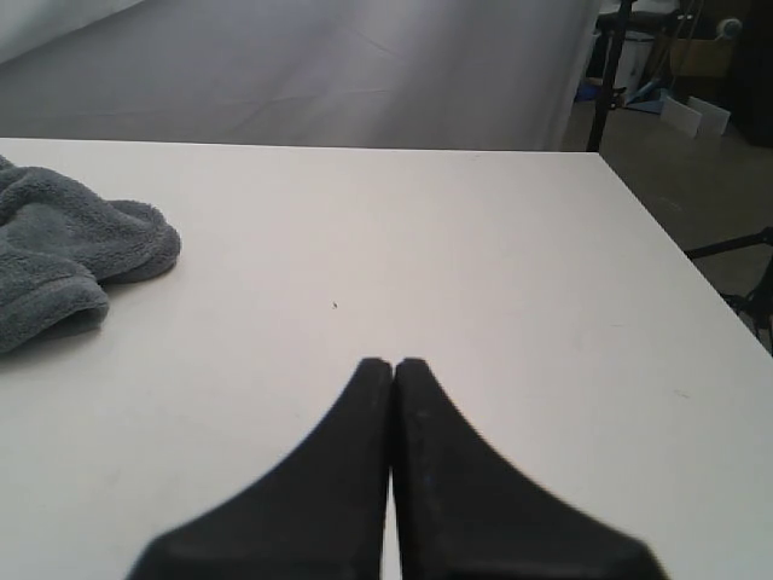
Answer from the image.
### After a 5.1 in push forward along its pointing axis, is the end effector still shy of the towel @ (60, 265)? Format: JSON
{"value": true}

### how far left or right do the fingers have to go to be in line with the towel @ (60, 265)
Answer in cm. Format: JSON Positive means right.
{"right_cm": -19.5}

